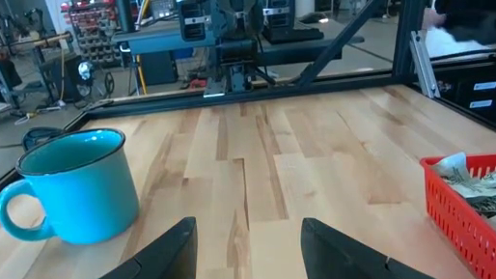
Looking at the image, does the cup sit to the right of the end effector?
No

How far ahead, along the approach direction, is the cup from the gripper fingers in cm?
16.6 cm

